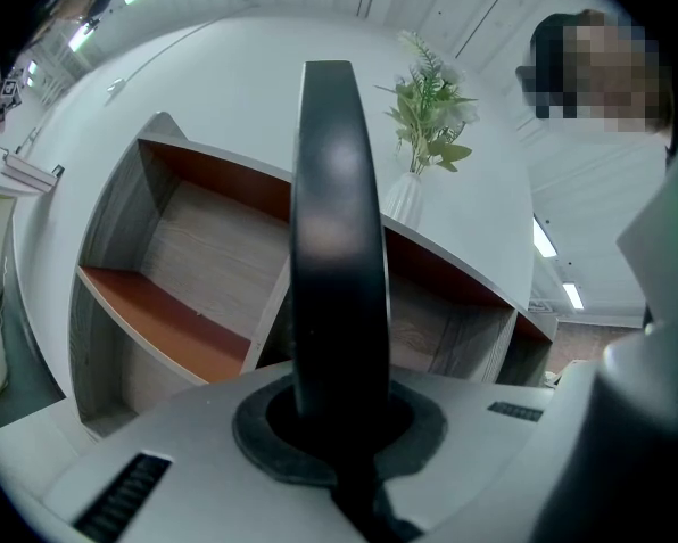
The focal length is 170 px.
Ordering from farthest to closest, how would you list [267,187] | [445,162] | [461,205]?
[461,205] → [445,162] → [267,187]

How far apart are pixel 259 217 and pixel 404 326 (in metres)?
0.32

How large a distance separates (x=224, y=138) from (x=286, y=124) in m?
0.14

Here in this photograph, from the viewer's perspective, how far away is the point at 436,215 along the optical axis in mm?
330

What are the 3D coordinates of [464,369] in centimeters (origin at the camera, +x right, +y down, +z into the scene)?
(21.0, 16.2, 22.8)

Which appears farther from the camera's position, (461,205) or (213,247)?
(461,205)

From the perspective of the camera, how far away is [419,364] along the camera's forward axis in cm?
29.8

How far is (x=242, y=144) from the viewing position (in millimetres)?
274

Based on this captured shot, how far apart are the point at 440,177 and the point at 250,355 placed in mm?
486

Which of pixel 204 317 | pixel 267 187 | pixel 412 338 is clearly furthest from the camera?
pixel 412 338

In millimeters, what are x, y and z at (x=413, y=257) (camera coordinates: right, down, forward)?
(92, -17, 202)

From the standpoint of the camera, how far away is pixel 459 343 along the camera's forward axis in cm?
26.6

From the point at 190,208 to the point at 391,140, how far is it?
0.45m

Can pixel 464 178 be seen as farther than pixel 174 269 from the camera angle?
Yes

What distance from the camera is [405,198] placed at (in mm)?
221

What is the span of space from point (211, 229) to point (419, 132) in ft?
1.19

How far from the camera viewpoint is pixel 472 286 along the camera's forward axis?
198mm

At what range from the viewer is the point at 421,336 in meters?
0.30

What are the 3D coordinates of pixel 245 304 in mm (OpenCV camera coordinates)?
(-152, 54, 255)

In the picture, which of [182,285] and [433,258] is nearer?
[433,258]

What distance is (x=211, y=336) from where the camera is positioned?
199 mm

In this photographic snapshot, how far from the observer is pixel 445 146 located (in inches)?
7.73

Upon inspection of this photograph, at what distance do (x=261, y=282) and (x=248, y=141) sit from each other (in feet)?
0.95
